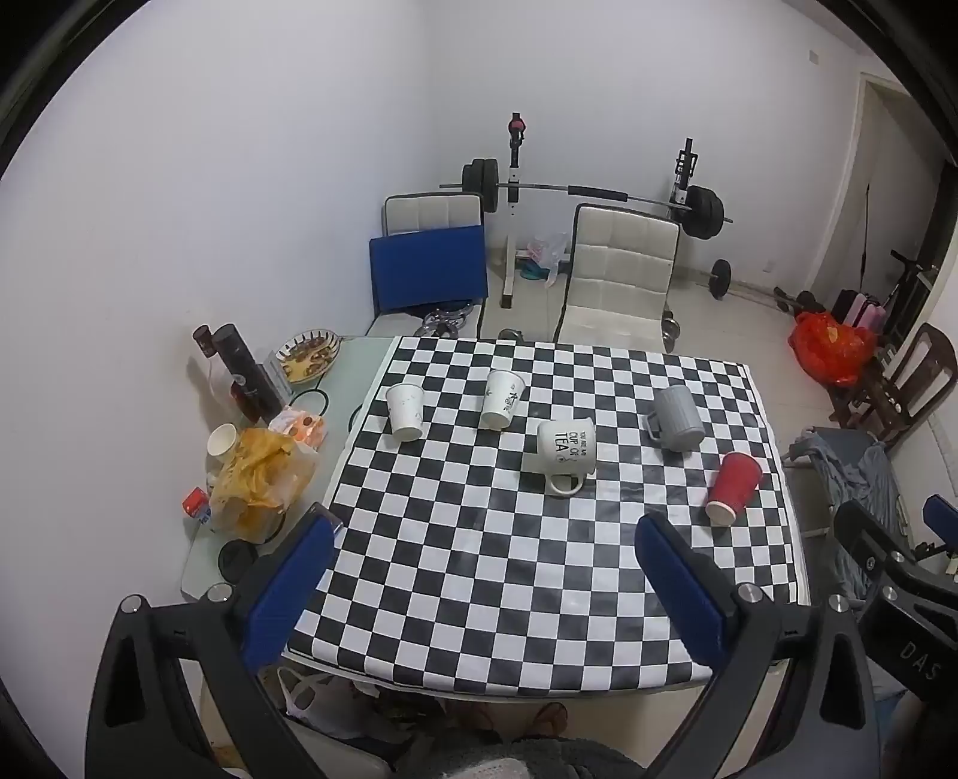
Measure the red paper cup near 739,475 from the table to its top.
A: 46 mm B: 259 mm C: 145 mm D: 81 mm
D
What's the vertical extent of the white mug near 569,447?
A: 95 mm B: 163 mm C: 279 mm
A
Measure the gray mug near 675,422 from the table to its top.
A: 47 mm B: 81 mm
B
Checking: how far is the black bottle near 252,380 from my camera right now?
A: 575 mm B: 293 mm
A
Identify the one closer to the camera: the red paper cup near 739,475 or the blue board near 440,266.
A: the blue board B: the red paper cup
B
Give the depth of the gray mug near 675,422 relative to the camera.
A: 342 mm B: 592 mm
B
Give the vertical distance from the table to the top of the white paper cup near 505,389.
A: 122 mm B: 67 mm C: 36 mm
B
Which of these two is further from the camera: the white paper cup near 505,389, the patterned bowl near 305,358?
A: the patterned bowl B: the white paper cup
A
